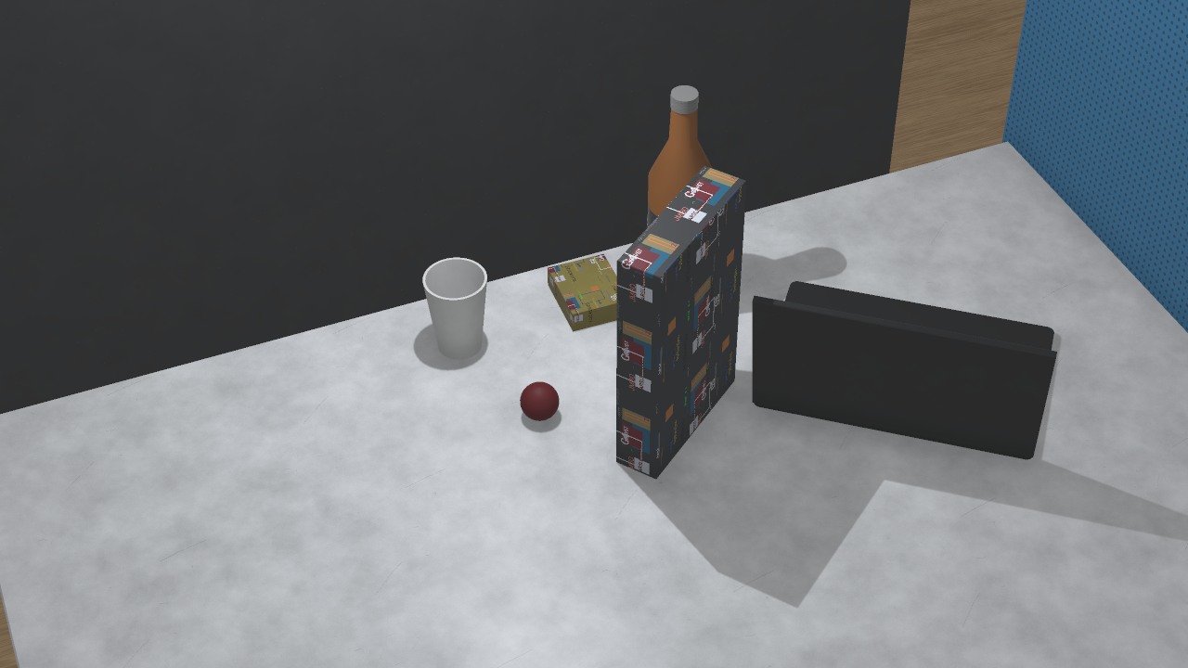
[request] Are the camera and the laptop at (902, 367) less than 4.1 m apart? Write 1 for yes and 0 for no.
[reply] 1
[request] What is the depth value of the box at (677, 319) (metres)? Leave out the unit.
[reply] 1.95
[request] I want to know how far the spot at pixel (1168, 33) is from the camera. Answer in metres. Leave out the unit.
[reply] 2.11
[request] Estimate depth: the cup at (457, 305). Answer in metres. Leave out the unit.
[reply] 2.14
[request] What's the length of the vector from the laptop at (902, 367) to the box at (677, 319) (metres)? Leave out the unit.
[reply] 0.25
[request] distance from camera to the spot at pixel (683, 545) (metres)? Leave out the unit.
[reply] 2.00
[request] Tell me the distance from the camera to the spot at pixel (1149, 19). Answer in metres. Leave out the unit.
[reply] 2.14
